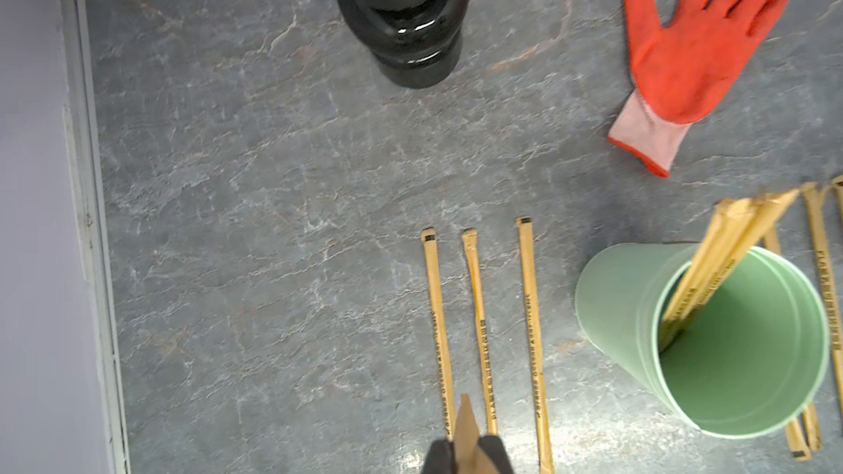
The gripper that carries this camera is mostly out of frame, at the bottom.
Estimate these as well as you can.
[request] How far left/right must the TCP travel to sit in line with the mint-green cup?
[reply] Looks like 20.1 centimetres to the right.
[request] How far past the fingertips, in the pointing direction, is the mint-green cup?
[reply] The mint-green cup is 15.0 centimetres ahead.
